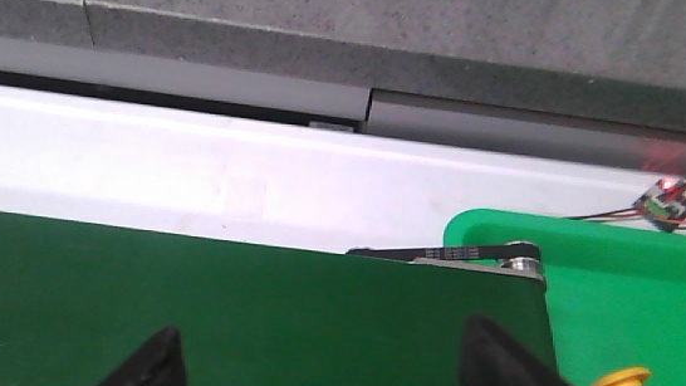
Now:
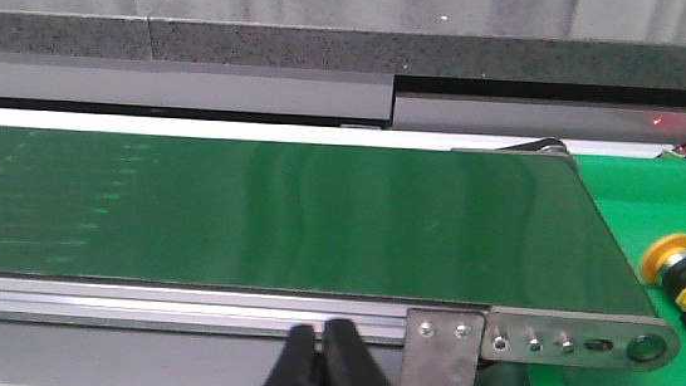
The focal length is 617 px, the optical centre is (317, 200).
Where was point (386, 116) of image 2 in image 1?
[361, 117]
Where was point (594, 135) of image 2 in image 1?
[582, 155]
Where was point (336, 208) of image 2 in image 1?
[280, 368]
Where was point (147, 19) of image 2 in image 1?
[83, 3]
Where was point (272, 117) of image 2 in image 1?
[233, 107]
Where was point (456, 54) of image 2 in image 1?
[444, 75]
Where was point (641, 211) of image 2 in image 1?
[608, 286]
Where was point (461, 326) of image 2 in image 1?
out of view
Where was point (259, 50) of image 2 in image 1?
[218, 49]
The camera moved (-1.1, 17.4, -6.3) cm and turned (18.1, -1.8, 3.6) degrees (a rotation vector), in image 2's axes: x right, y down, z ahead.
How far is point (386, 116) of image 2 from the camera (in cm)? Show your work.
Same point in image 1: (361, 117)
Lens distortion: small
Without the rotation = (361, 117) rotated by (-18.1, 1.8, -3.6) degrees = (382, 310)
Shift in y = 310 - 116 = 194 px
Pixels from centre = 310 - 200 = 110 px
Depth = (focal length * move down - pixels from centre * move ahead) / shift = (617 * 17.4 - 110 * (-6.3)) / 194 = (10735.8 - (-693)) / 194 = 11428.8 / 194 = 58.9 cm
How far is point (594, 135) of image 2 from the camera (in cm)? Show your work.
Same point in image 1: (582, 155)
Lens distortion: small
Without the rotation = (582, 155) rotated by (-18.1, 1.8, -3.6) degrees = (615, 335)
Shift in y = 335 - 135 = 200 px
Pixels from centre = 335 - 200 = 135 px
Depth = (focal length * move down - pixels from centre * move ahead) / shift = (617 * 17.4 - 135 * (-6.3)) / 200 = (10735.8 - (-850.5)) / 200 = 11586.3 / 200 = 57.9 cm
